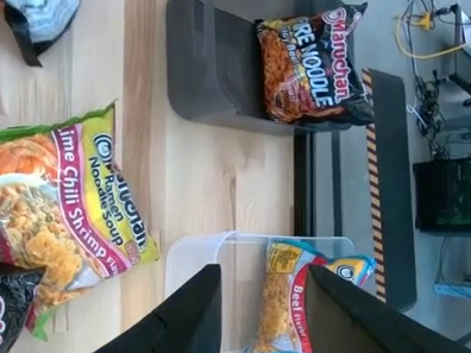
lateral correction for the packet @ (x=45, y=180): 5.1 inches to the left
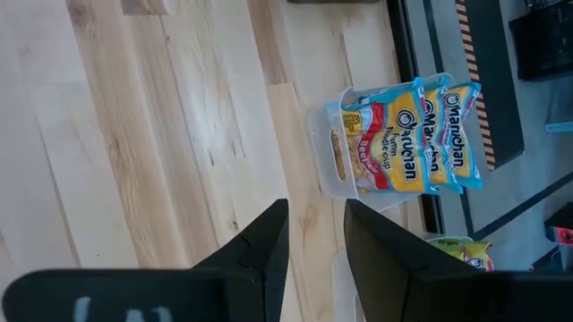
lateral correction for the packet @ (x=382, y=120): 3.7 inches to the right
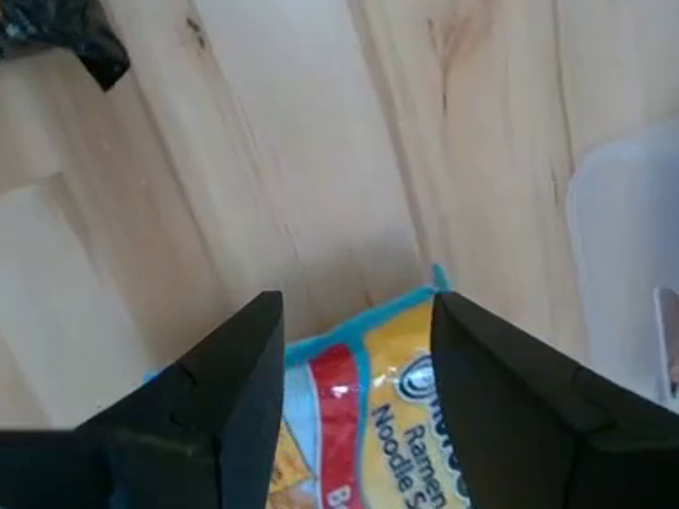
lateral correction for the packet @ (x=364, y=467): 0.4 inches to the right
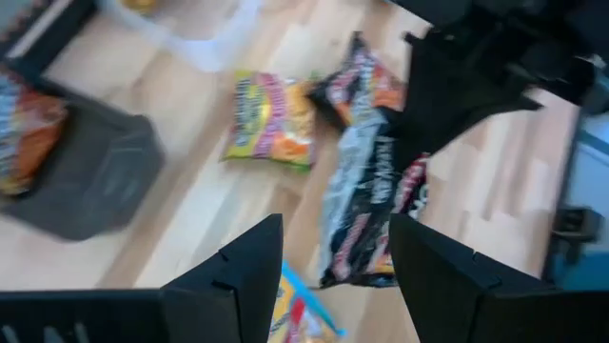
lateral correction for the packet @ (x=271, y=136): 2.1 inches to the left
